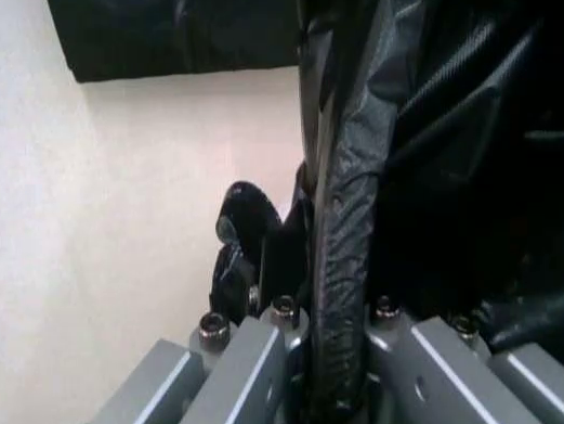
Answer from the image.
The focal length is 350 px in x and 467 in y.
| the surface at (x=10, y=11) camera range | 246 millimetres |
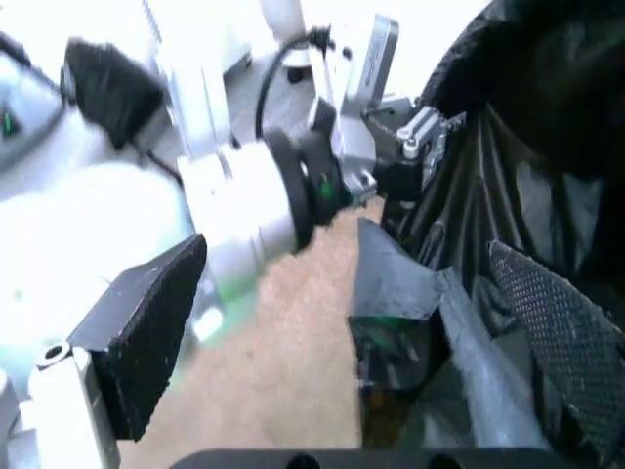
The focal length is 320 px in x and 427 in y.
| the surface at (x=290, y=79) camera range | 1207 millimetres |
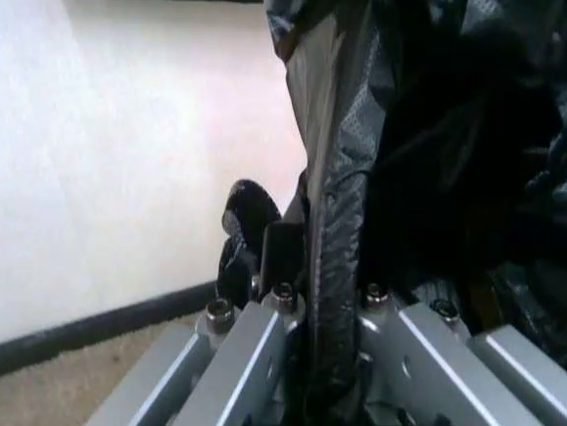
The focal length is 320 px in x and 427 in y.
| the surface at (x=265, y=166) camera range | 457 millimetres |
